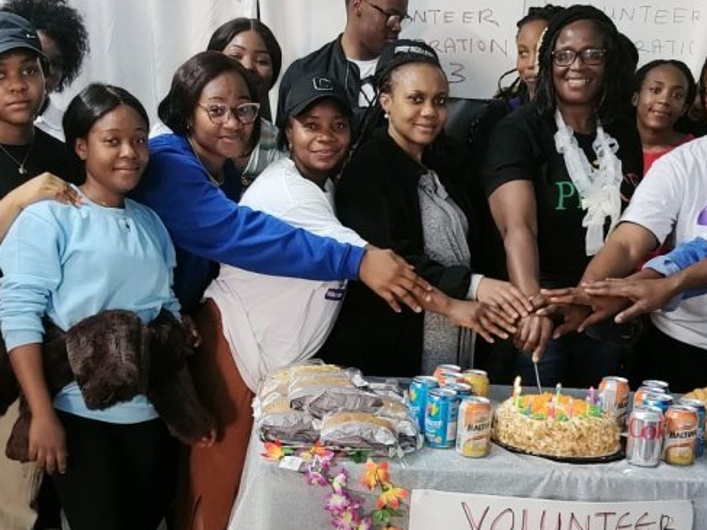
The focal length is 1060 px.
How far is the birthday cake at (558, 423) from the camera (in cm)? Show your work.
Opposite edges: (495, 419), (622, 434)
True size ≈ 23.0 cm
Size in pixels = √((622 − 495)² + (434 − 419)²) = 128 px
Depth = focal length × true size ÷ size in pixels = 1060 × 23.0 ÷ 128 = 190.5 cm
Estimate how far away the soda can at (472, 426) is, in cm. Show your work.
Opposite edges: (477, 395), (472, 458)
True size ≈ 11.2 cm
Size in pixels = √((477 − 472)² + (458 − 395)²) = 63 px
Depth = focal length × true size ÷ size in pixels = 1060 × 11.2 ÷ 63 = 188.4 cm
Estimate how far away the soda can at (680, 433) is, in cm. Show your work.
Opposite edges: (684, 400), (681, 466)
True size ≈ 11.8 cm
Size in pixels = √((684 − 681)² + (466 − 400)²) = 66 px
Depth = focal length × true size ÷ size in pixels = 1060 × 11.8 ÷ 66 = 189.5 cm
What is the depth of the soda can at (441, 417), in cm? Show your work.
Opposite edges: (445, 386), (435, 448)
True size ≈ 11.5 cm
Size in pixels = √((445 − 435)² + (448 − 386)²) = 63 px
Depth = focal length × true size ÷ size in pixels = 1060 × 11.5 ÷ 63 = 193.5 cm
